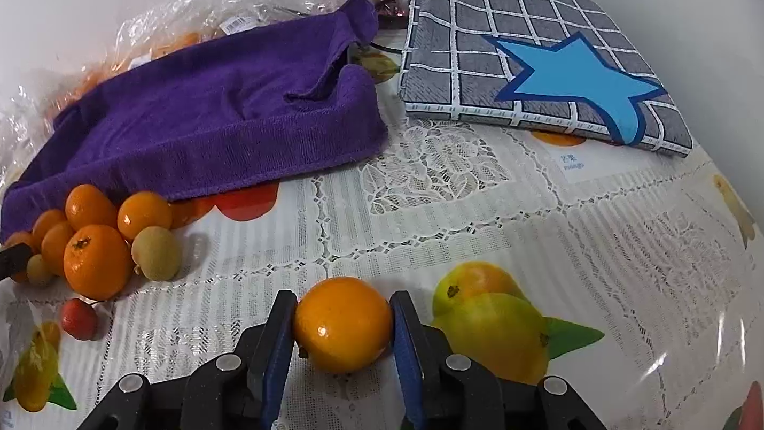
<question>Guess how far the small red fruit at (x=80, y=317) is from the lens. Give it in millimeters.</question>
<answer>125 mm</answer>
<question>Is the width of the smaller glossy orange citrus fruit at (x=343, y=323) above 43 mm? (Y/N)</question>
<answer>N</answer>
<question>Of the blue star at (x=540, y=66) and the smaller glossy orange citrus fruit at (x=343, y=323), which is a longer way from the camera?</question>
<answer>The blue star</answer>
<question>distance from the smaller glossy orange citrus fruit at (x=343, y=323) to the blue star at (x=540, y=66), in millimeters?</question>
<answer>236 mm</answer>
